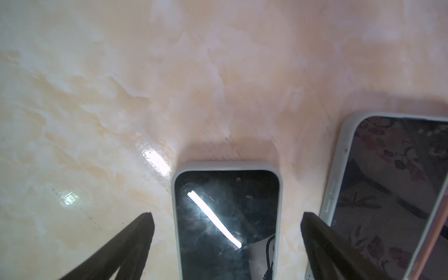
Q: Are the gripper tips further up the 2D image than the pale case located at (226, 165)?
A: No.
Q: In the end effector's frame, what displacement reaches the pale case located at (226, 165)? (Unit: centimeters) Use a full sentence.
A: Seen from the gripper's frame, the fingertips reach the pale case located at (226, 165) by moving 0.0 cm to the right, 2.1 cm up and 2.5 cm forward.
